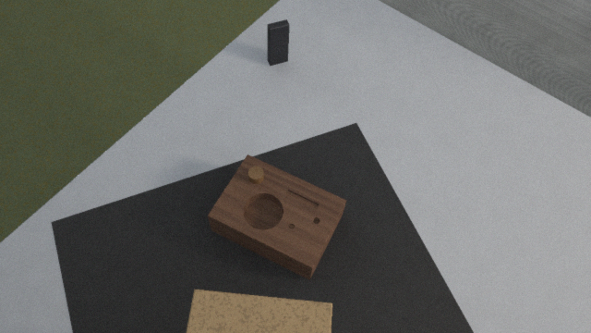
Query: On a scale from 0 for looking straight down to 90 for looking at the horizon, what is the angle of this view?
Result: 30 deg.
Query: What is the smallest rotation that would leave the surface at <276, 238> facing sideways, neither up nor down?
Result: 90 deg.
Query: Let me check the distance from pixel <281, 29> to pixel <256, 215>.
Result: 25 cm.
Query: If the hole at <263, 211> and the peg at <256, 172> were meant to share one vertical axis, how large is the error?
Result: 4 cm.
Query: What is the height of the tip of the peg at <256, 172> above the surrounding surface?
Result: 1 cm.
